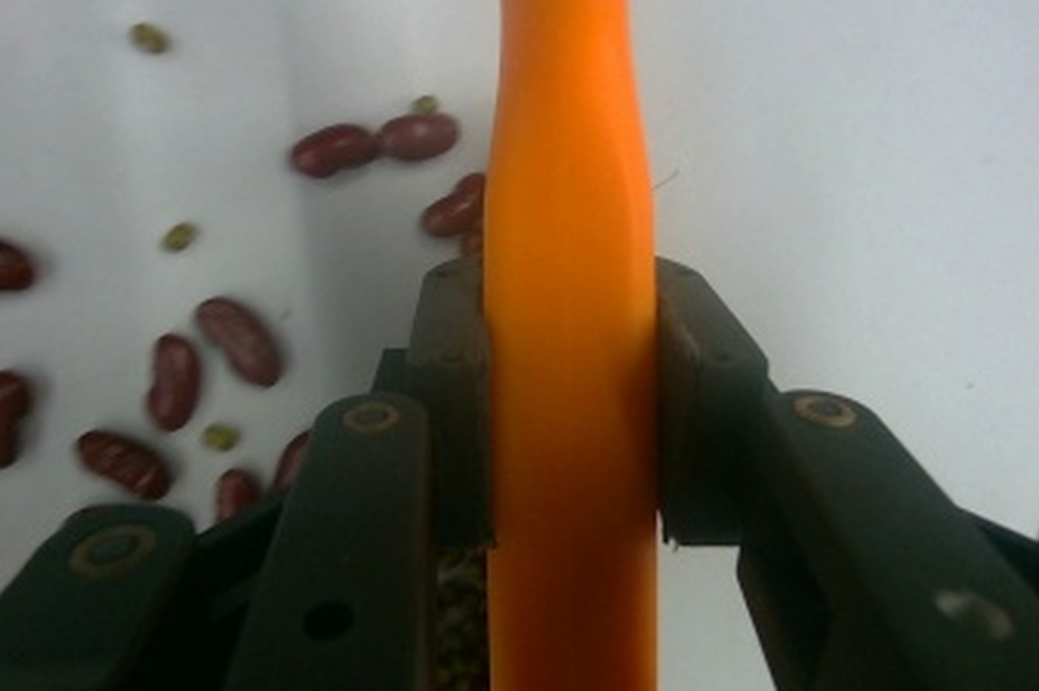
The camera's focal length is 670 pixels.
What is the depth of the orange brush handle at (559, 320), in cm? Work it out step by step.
Physical span ≈ 1.7 cm
Edges: (488, 322), (652, 319)
Apparent span = √((652 - 488)² + (322 - 319)²) = 164 px
Distance = focal length × physical span / apparent span = 670 × 1.7 / 164 = 6.9 cm
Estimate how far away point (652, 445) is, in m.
0.070
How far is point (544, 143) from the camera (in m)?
0.071
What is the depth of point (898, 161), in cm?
19.4
